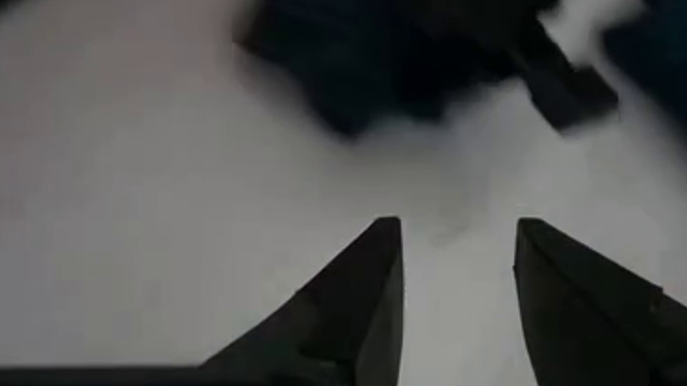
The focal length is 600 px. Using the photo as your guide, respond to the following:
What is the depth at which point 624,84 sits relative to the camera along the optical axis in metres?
0.47

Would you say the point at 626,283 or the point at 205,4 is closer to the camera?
the point at 626,283

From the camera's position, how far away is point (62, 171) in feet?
1.17

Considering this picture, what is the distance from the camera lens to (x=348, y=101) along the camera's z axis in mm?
391

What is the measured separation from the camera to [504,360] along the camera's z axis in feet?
1.19

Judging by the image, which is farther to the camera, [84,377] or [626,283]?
[626,283]

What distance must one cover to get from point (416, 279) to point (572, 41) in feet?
0.82

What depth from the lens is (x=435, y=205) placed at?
393mm

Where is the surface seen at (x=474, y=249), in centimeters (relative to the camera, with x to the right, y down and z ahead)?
(8.5, 3.6, 38.6)

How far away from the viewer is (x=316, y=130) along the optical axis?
0.40 meters

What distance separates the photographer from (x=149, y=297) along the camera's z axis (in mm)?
339

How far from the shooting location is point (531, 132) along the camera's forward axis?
430 millimetres

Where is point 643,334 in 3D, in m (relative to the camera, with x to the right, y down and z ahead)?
(0.032, 0.015, 0.063)

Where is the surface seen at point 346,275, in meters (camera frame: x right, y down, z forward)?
(0.001, 0.011, 0.082)

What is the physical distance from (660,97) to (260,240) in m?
0.33

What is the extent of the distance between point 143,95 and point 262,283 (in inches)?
5.47

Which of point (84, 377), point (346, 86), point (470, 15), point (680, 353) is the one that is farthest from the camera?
point (346, 86)

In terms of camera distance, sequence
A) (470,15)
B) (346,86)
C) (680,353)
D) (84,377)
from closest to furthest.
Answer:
1. (84,377)
2. (680,353)
3. (470,15)
4. (346,86)

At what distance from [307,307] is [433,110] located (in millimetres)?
361

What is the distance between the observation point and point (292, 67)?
39.4cm

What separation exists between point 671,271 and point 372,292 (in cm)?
40.5

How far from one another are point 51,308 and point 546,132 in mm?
333

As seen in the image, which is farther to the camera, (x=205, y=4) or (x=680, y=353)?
(x=205, y=4)
